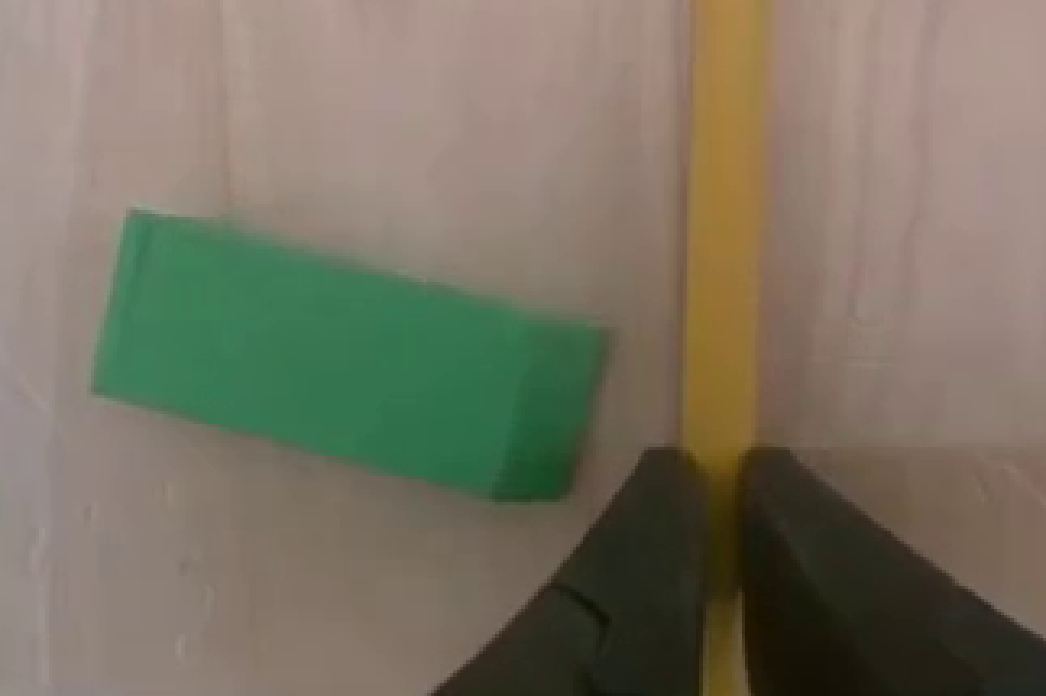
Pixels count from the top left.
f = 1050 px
Planning a pinch grasp on the green block: how wide is it?

about 1.8cm

Distance of the green block from the lens?

about 10.1cm

What is the true length of the green block, not its size in pixels?

about 4.7cm

